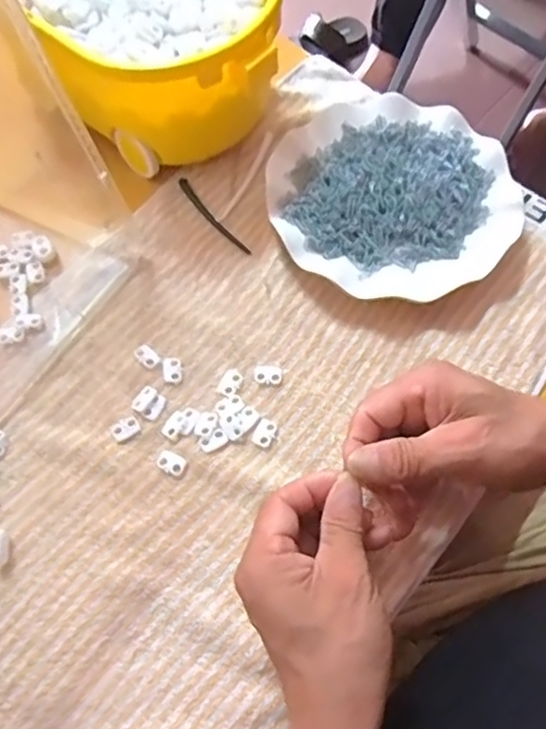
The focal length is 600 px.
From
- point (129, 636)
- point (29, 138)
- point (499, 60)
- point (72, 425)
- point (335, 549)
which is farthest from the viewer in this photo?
point (499, 60)

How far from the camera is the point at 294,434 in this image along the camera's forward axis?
0.397 m

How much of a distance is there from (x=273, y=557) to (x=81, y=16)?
0.425 meters

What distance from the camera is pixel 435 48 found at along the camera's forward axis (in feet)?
4.304

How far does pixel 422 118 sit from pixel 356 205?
0.103 m

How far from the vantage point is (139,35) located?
18.01 inches

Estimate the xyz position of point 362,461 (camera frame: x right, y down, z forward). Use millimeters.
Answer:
(48, 52, 312)

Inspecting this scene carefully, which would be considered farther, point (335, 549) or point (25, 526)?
point (25, 526)

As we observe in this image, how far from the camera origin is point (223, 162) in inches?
19.64

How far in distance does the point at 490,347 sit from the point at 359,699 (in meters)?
0.265

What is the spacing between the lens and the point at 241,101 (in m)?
0.444

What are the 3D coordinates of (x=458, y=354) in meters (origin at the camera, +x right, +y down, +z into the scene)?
(0.131, -0.007, 0.419)

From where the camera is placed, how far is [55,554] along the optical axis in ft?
1.205

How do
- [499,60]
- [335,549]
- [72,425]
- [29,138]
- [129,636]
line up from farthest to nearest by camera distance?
[499,60] > [29,138] > [72,425] > [129,636] > [335,549]

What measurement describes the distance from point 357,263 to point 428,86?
1.062 metres

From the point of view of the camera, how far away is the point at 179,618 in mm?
345

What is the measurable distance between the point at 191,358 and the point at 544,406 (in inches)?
9.13

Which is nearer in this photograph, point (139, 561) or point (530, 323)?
point (139, 561)

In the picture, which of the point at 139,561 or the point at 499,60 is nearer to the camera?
the point at 139,561

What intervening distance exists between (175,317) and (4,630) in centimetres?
23.0

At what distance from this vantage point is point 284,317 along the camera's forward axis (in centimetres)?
43.7

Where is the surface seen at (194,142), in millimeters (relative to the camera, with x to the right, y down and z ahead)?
(-57, -162, 465)

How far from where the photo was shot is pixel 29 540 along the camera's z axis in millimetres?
372
